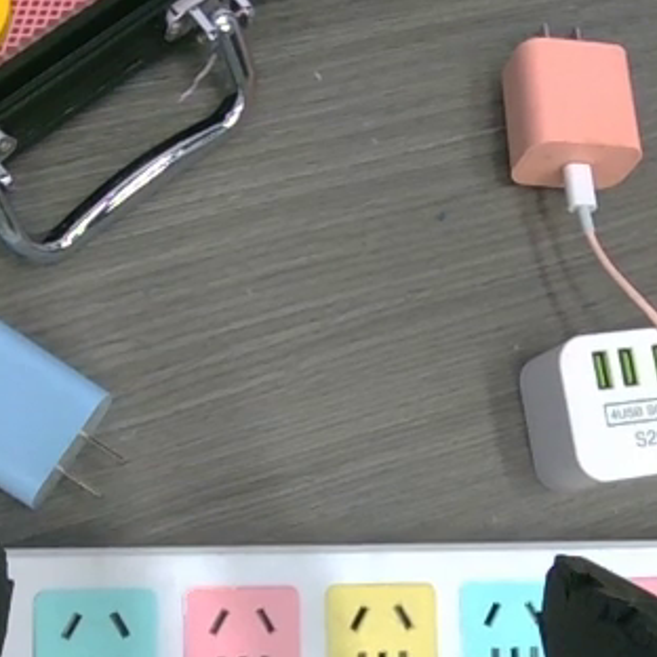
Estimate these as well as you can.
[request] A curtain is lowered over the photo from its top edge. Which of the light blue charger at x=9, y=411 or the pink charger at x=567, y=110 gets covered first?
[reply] the pink charger
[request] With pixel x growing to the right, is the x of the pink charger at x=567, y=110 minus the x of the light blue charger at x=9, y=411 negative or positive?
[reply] positive
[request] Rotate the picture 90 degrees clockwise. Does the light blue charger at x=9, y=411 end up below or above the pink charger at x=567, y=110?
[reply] above
